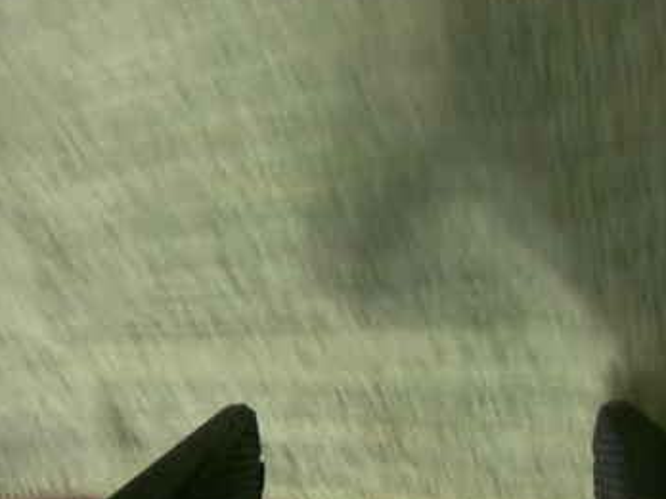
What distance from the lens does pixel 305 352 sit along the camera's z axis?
12.7 centimetres

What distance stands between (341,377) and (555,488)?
0.045 metres

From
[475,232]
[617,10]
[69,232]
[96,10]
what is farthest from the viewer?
[69,232]

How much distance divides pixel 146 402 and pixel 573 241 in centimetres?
11.2

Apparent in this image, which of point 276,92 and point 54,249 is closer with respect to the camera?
point 276,92

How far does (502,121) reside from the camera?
8.9cm

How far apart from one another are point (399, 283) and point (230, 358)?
4.7 cm

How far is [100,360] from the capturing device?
162mm

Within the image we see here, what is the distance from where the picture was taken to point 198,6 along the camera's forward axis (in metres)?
0.108

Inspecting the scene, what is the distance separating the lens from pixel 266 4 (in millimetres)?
100

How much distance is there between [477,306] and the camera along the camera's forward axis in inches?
4.06

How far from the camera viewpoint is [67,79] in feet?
0.425

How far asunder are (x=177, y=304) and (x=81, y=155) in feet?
0.120

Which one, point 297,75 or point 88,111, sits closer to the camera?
point 297,75

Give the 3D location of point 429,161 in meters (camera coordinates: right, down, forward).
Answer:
(0.015, -0.014, 0.097)

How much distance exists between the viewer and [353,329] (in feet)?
0.389

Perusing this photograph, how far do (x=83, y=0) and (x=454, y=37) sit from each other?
73 mm

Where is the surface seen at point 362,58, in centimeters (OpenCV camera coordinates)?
(0.5, -3.0, 9.5)

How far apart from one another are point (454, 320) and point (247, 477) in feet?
0.135

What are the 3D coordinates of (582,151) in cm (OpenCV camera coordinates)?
(3.6, -1.4, 8.5)

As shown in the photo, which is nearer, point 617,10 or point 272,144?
point 617,10

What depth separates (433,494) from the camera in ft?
0.414

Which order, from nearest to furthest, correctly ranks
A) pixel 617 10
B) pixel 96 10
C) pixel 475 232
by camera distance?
1. pixel 617 10
2. pixel 475 232
3. pixel 96 10
